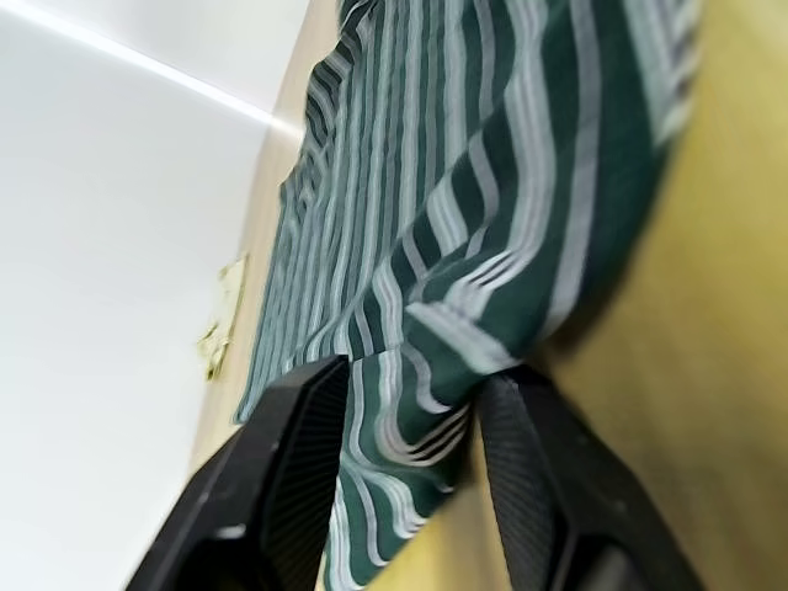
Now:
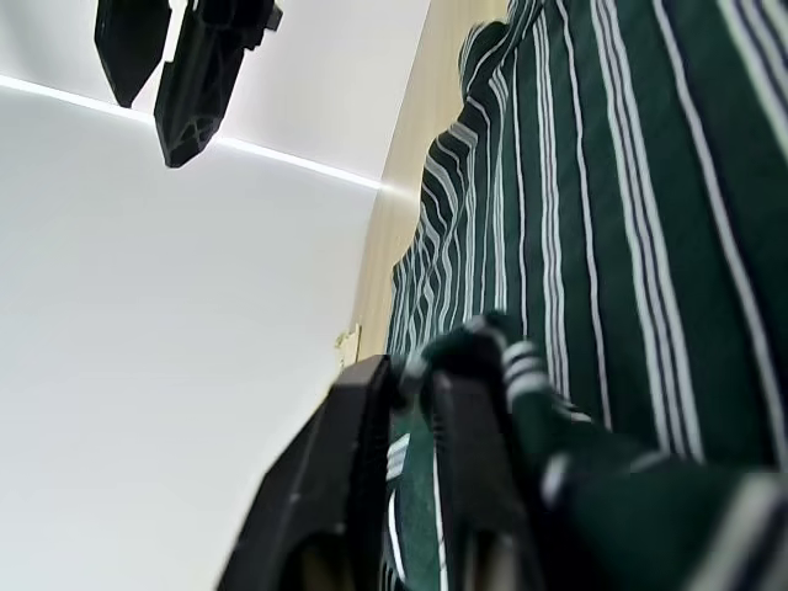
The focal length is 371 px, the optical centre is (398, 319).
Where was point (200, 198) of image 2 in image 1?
[71, 91]
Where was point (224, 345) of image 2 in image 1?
[101, 252]
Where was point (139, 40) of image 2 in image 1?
out of view
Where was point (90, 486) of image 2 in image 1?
out of view
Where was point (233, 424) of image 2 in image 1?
[113, 331]
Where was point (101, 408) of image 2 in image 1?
out of view
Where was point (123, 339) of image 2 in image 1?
out of view
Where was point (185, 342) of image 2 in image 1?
[54, 244]
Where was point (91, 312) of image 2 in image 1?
out of view
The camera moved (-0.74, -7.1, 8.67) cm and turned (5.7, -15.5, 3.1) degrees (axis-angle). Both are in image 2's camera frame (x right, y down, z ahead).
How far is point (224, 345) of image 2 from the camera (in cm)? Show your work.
Match in image 1: (101, 252)
Lens distortion: small
Corrected for the turn = (101, 252) rotated by (-5.7, 15.5, -3.1) degrees = (239, 308)
Shift in y = 308 − 345 = -37 px
Pixels from centre = 308 − 319 = -11 px
Depth = (focal length × move down − pixels from centre × move ahead) ÷ shift = (371 × (-7.1) − (-11) × 8.67) ÷ (-37) = (-2634.1 − (-95.37)) ÷ (-37) = -2538.73 ÷ (-37) = 68.6 cm
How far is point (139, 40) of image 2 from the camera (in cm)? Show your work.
Match in image 1: out of view, so can't triangulate
Estimated depth ≈ 19.8 cm
